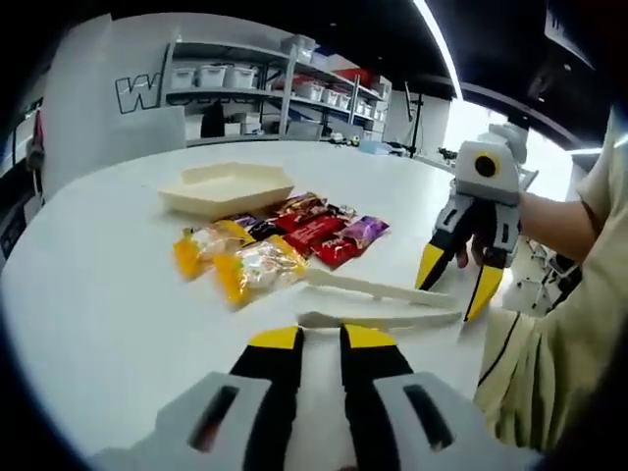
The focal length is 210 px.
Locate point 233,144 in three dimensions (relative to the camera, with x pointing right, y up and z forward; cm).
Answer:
(-43.4, 46.6, 92.3)

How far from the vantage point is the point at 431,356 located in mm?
110

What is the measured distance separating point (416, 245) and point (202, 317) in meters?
0.245

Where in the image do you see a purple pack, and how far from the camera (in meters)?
(363, 232), 0.227 meters

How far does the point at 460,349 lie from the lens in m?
0.113

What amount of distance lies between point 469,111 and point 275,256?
584.6cm

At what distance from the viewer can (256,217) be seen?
0.813 ft

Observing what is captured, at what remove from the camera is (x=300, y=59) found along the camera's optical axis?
1.946 metres

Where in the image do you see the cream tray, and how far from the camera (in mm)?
(228, 186), 331 mm

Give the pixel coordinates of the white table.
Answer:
(98,314)

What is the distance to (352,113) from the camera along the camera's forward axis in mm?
3128

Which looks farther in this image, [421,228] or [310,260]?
[421,228]

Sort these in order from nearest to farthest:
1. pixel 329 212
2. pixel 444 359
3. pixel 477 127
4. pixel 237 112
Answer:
pixel 444 359, pixel 329 212, pixel 237 112, pixel 477 127

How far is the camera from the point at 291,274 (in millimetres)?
166

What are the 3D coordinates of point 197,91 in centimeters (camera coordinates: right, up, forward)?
(-114.9, 137.7, 136.4)

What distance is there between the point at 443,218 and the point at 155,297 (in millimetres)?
273

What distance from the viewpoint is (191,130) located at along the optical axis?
1.744 meters

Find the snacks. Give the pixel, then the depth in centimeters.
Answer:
(280, 240), 19.1 centimeters

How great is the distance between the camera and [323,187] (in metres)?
0.398

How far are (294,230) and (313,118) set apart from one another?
3.565 metres

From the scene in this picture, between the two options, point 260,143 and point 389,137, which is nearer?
point 260,143
